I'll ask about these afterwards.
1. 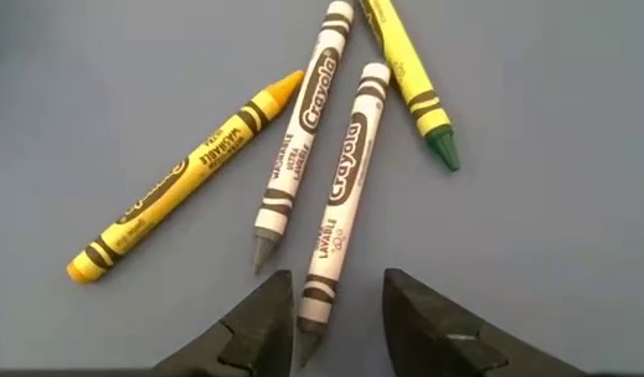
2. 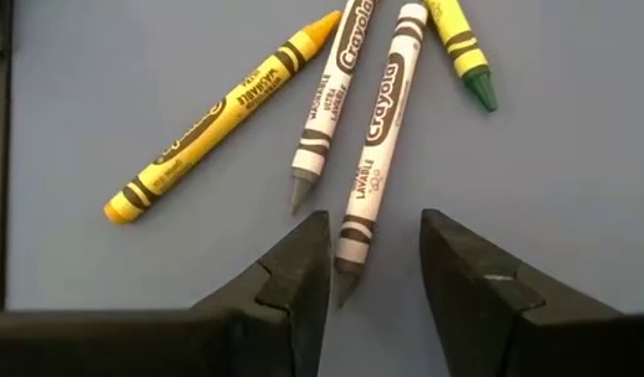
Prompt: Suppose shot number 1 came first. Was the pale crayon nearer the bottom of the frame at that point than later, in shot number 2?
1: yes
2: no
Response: 1

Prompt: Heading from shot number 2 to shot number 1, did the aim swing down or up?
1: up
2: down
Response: 1

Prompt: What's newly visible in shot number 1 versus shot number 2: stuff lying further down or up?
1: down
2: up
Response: 2

